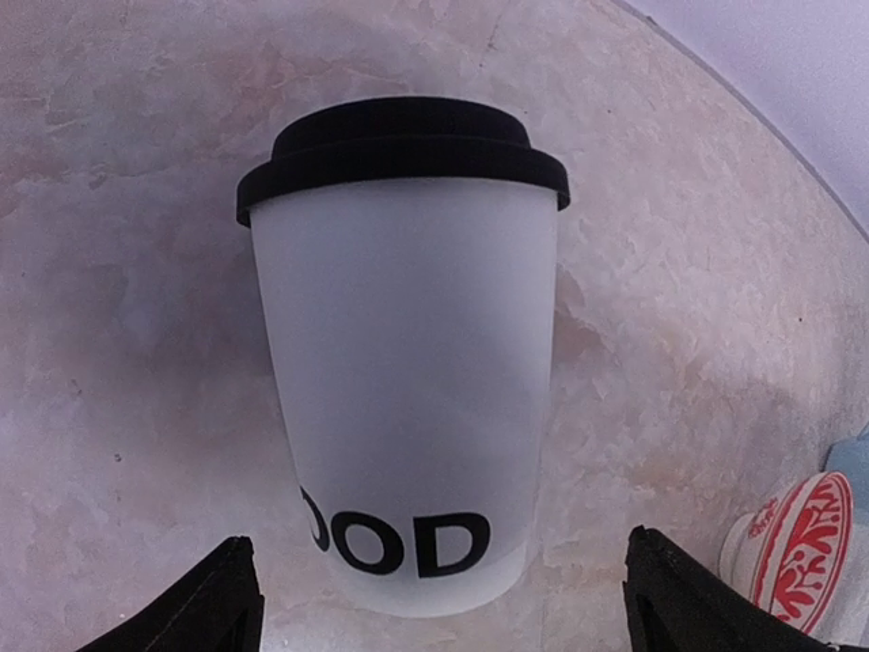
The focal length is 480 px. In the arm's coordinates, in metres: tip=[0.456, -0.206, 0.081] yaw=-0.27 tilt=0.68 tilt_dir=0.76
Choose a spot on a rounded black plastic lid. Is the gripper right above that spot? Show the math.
Rounded black plastic lid: pixel (403, 150)
Going straight down, the gripper lands at: (435, 559)
Offset right in the picture ≈ -0.012 m
Offset up in the picture ≈ 0.082 m
Picture right, in the arm's axes = (cos(yaw), sin(yaw)) = (cos(-0.27), sin(-0.27)) = (0.964, -0.267)
Picture up, in the arm's axes = (-sin(yaw), cos(yaw)) = (0.267, 0.964)
Move = offset right · picture right + offset up · picture up = -0.012 · (0.964, -0.267) + 0.082 · (0.267, 0.964) = (0.010, 0.082) m
Goal = tip + move = (0.456, -0.206) + (0.010, 0.082) = (0.466, -0.124) m
Length of the move = √(0.010² + 0.082²) = 0.083 m
Lined up (within 0.02 m)? 0.083 ≥ 0.02, so no
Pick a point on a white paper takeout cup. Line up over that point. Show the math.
White paper takeout cup: pixel (408, 394)
Going straight down, the gripper lands at: (435, 559)
Offset right in the picture ≈ -0.008 m
Offset up in the picture ≈ 0.037 m
Picture right, in the arm's axes = (cos(yaw), sin(yaw)) = (cos(-0.27), sin(-0.27)) = (0.964, -0.267)
Picture up, in the arm's axes = (-sin(yaw), cos(yaw)) = (0.267, 0.964)
Move = offset right · picture right + offset up · picture up = -0.008 · (0.964, -0.267) + 0.037 · (0.267, 0.964) = (0.002, 0.038) m
Goal = tip + move = (0.456, -0.206) + (0.002, 0.038) = (0.458, -0.168) m
Length of the move = √(0.002² + 0.038²) = 0.038 m
Already lined up (within 0.02 m)? 0.038 ≥ 0.02, so no
